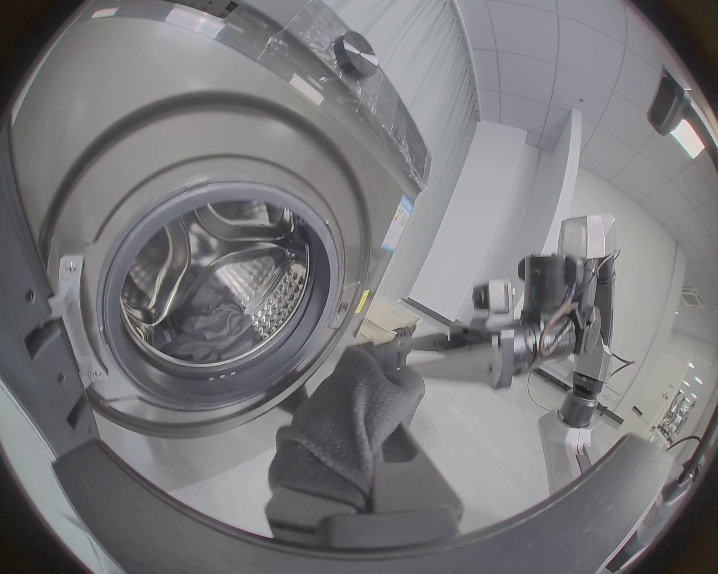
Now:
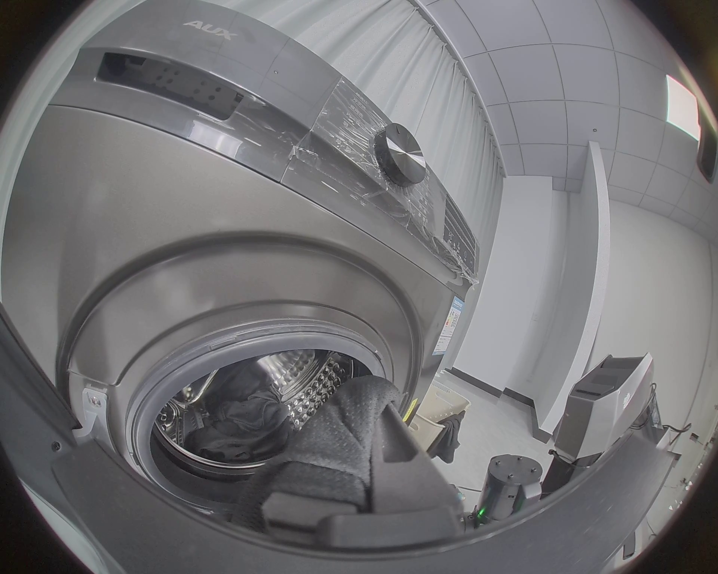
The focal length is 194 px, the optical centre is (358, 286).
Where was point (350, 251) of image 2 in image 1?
[306, 121]
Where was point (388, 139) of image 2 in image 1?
[346, 42]
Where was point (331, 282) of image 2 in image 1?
[289, 147]
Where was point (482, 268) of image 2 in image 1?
[443, 205]
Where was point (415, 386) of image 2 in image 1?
[366, 272]
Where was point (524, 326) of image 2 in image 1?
[477, 264]
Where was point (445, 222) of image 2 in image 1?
[395, 121]
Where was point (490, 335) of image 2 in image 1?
[445, 269]
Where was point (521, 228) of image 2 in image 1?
[486, 173]
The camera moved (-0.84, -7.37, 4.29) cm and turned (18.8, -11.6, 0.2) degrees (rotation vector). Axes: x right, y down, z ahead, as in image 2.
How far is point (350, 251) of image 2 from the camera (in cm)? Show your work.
In image 1: (306, 121)
Lens distortion: too large to triangulate
Depth ≈ 15.5 cm
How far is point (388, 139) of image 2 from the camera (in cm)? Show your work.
In image 1: (346, 42)
Lens distortion: too large to triangulate
Depth ≈ 13.4 cm
